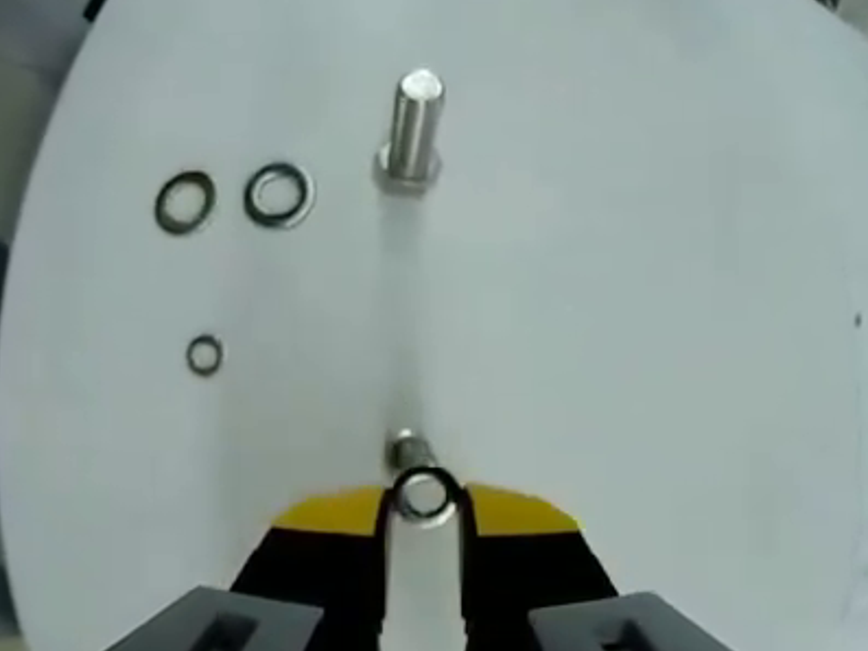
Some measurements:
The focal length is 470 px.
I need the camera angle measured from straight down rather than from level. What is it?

14 degrees

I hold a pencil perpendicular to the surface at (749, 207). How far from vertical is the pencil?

0 degrees

